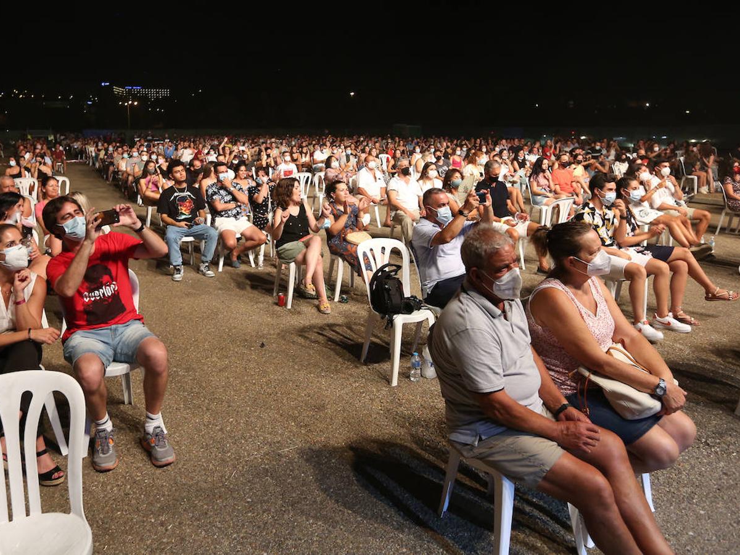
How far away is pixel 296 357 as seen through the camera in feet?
16.6

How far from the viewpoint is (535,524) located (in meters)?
2.92

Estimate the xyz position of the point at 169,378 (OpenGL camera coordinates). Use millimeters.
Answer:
(-1547, -783, -4496)

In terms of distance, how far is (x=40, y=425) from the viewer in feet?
11.8

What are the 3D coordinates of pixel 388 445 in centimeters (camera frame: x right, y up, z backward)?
(11, -104, -364)

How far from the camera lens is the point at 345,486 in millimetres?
3185

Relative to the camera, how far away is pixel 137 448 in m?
3.48

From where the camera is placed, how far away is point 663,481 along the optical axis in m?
3.32

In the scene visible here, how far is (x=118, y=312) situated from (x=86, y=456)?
0.85m

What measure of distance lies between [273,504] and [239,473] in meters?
0.37

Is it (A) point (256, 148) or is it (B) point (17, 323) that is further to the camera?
(A) point (256, 148)

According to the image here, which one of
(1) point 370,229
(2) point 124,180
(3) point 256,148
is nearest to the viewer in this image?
(1) point 370,229

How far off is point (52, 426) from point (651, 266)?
5248 millimetres

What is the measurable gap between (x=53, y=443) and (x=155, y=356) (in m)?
0.94

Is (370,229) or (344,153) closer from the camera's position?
(370,229)

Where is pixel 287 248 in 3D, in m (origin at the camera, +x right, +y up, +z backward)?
(-0.92, 0.32, -6.51)

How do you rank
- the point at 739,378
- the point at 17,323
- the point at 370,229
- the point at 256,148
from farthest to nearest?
1. the point at 256,148
2. the point at 370,229
3. the point at 739,378
4. the point at 17,323

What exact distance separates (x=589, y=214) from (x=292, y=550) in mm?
4475

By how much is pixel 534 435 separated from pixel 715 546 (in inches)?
43.5

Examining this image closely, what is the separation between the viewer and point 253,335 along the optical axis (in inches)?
220

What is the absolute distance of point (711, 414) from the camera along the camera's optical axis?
4.15 metres

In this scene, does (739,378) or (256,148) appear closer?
(739,378)

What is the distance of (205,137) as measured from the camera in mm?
38774
